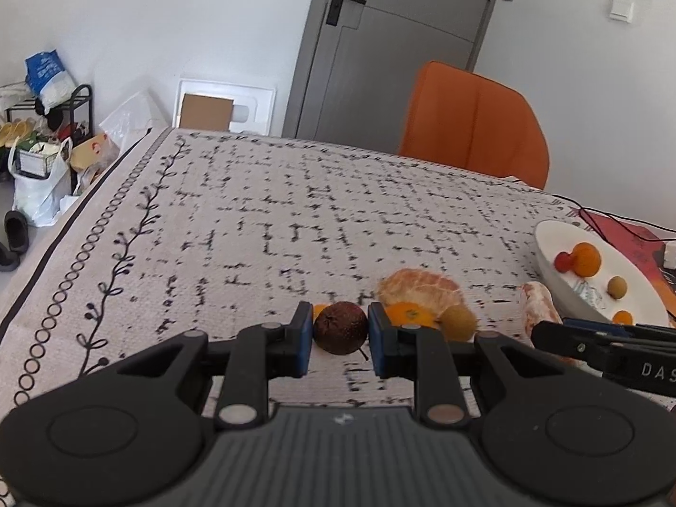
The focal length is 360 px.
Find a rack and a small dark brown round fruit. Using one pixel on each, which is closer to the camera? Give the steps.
Rack: pixel (82, 96), depth ≈ 126.0 cm
Small dark brown round fruit: pixel (341, 324), depth ≈ 13.1 cm
Comparison: 13.1 < 126.0
Answer: small dark brown round fruit
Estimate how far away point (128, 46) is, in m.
1.251
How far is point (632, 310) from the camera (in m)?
0.303
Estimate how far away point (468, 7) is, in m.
1.437
